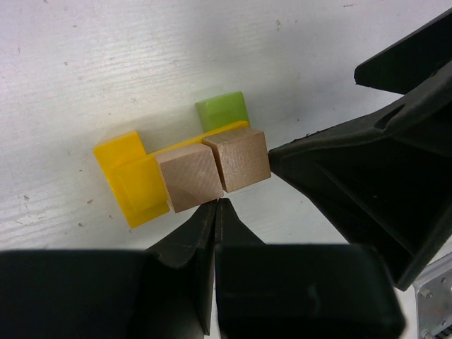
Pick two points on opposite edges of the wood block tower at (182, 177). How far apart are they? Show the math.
Actual size ≈ 2.4 cm
Edges: (164, 184), (216, 167)
Apparent size = √((216 - 164)² + (184 - 167)²) = 55 px
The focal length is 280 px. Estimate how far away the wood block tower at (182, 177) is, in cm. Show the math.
Depth = focal length · actual size / apparent size = 280 · 2.4 / 55 = 12.2 cm
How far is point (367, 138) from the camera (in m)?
0.086
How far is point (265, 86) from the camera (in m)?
0.196
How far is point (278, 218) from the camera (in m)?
0.233
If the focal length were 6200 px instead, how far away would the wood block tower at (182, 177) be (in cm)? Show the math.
Depth = focal length · actual size / apparent size = 6200 · 2.4 / 55 = 270.5 cm
